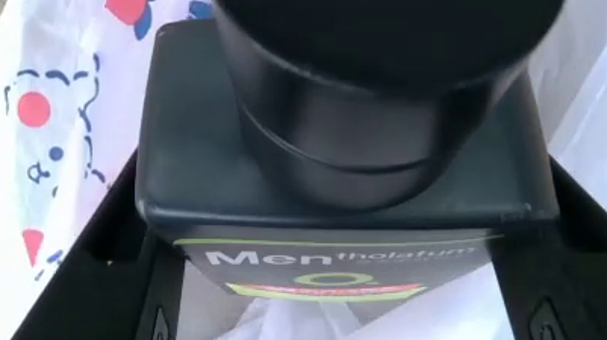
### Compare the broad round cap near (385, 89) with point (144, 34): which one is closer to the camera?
The broad round cap near (385, 89).

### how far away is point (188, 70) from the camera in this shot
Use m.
0.076 metres.

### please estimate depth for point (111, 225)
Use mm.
87 millimetres.

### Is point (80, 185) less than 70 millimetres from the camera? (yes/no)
No.

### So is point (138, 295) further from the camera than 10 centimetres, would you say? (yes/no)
No.

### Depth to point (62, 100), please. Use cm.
15.8 centimetres.

